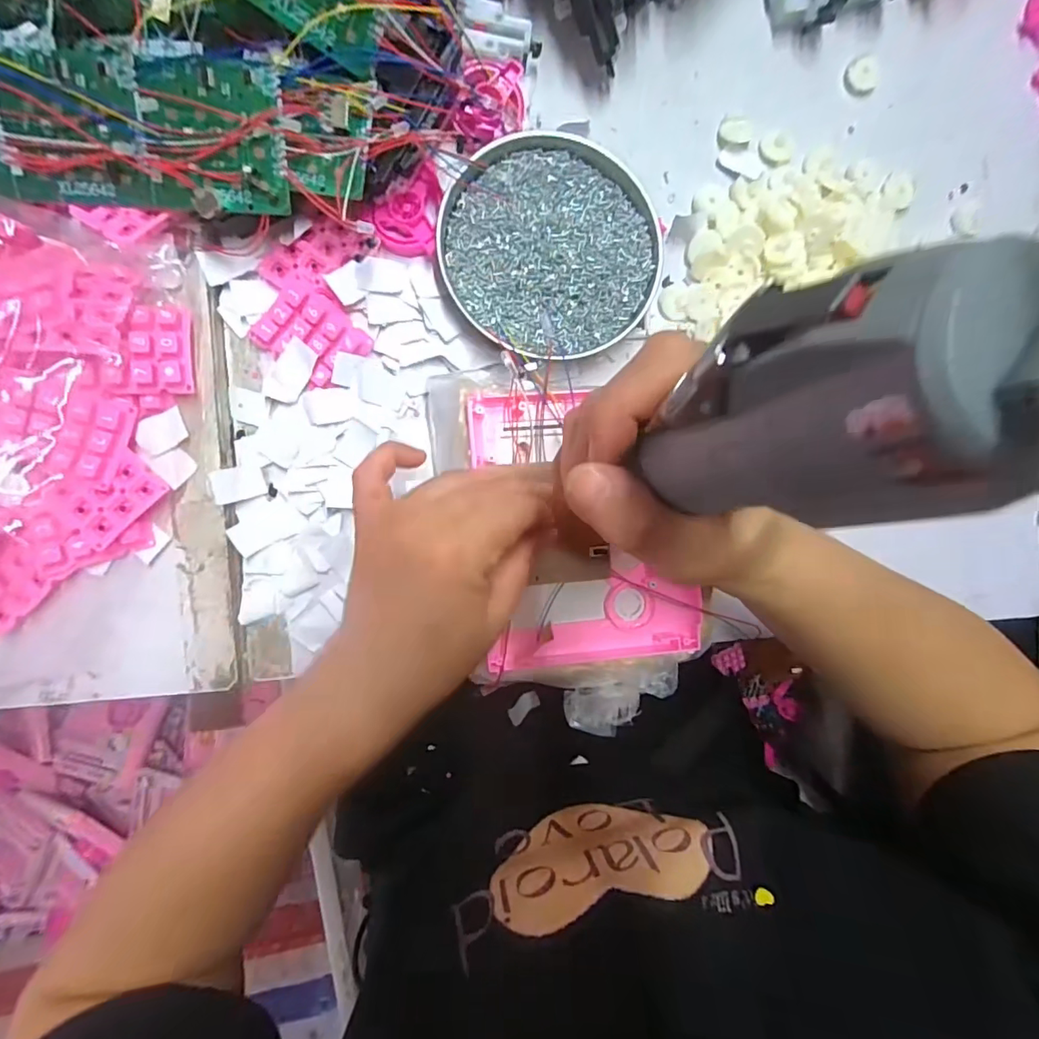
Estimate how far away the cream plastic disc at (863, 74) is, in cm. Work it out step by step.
Opposite edges: (861, 56), (861, 97)
True size ≈ 2.9 cm
Size in the image = 97 − 56 = 41 px
Focal length ≈ 510 px
Depth = focal length × true size ÷ size in the image = 510 × 2.9 ÷ 41 = 36.1 cm
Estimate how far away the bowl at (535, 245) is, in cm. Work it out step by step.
Opposite edges: (548, 131), (548, 361)
True size ≈ 14.7 cm
Size in the image = 361 − 131 = 230 px
Depth = focal length × true size ÷ size in the image = 510 × 14.7 ÷ 230 = 32.6 cm
